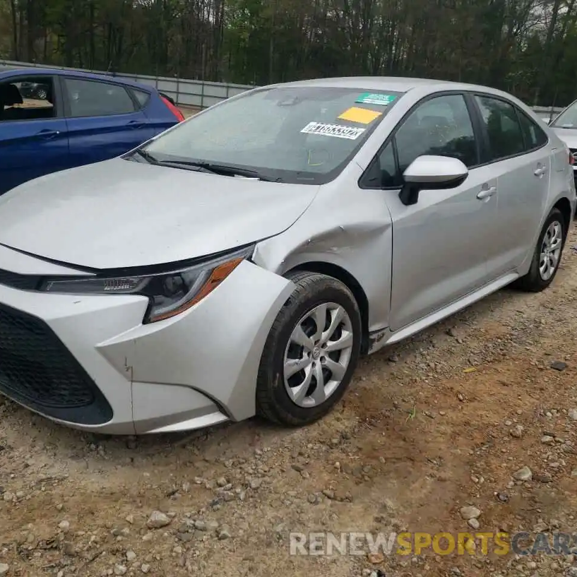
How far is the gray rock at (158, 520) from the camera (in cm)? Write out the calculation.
Endpoints: (147, 519), (170, 519)
Real size ≈ 8.2 cm
Size in the image = 170 - 147 = 23 px
Focal length ≈ 630 px
Distance from the camera = focal length · real size / size in the image = 630 · 8.2 / 23 = 224.6 cm
